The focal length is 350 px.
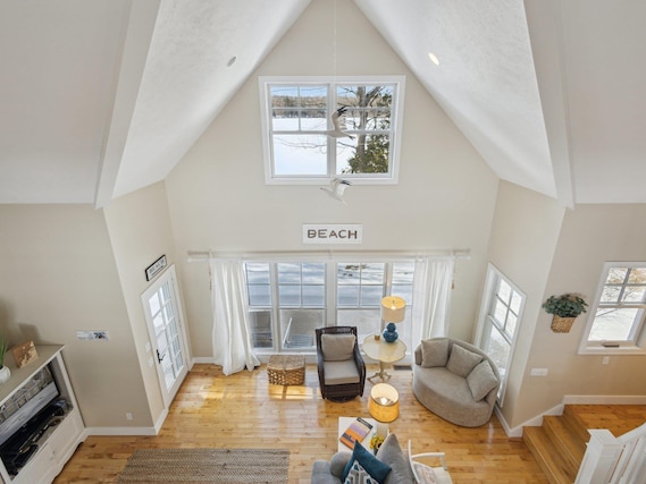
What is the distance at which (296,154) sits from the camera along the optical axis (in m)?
5.27

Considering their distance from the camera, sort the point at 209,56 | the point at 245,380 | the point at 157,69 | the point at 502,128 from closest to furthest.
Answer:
1. the point at 157,69
2. the point at 209,56
3. the point at 502,128
4. the point at 245,380

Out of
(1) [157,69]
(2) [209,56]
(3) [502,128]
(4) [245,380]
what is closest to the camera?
(1) [157,69]

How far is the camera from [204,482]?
4.19 metres

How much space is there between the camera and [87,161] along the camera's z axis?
3.16 metres

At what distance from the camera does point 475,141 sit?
4717 millimetres

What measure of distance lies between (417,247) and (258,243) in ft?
8.33

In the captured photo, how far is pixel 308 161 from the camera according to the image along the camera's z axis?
17.4ft

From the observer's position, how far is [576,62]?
2.25 meters

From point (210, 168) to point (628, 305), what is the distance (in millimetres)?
5771

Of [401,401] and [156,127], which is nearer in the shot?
[156,127]

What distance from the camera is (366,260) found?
552 centimetres

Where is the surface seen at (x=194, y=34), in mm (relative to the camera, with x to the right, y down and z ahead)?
(-940, -1524, 2548)

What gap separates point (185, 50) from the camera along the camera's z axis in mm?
2622

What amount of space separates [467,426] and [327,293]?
2.81m

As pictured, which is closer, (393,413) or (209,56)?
(209,56)

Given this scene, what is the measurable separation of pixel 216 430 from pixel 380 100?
527 cm

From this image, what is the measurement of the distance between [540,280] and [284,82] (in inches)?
163

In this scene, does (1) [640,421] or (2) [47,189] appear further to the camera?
(1) [640,421]

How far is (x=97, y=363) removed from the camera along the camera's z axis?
14.5 feet

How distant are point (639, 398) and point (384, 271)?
12.3 feet

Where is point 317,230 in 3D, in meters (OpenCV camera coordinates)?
(-0.09, -0.18, 5.44)

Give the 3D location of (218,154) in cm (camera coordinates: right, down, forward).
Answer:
(-152, -128, 508)
